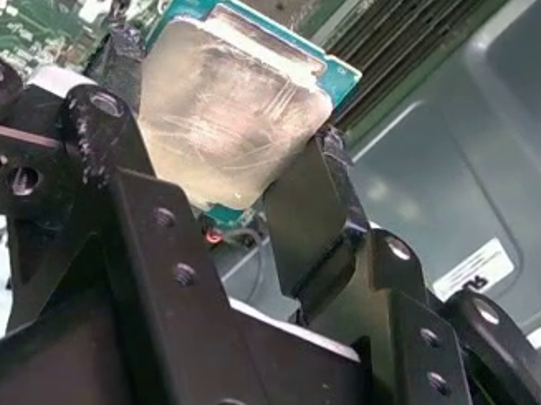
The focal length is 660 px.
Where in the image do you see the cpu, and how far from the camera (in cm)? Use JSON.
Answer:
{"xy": [235, 98], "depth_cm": 14.1}

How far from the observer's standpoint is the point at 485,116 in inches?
11.01

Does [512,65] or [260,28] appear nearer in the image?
[260,28]

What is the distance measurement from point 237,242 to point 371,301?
26.7cm

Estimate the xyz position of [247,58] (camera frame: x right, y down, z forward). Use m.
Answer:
(-0.005, -0.030, 0.135)

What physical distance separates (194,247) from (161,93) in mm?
63

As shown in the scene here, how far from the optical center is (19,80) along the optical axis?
10.0 cm

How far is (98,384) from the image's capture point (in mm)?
67

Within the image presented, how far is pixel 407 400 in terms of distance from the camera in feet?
0.28

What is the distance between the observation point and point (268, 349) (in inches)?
3.44

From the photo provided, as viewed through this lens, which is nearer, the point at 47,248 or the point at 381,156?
the point at 47,248

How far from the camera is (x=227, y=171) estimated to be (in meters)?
0.15

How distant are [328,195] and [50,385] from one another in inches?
3.33

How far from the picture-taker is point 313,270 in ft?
0.43

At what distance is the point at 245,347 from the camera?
0.07 m

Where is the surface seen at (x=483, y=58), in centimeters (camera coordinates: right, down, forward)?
(9.3, -6.4, 30.0)

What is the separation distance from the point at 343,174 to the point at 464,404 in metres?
0.06

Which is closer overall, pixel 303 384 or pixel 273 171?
pixel 303 384
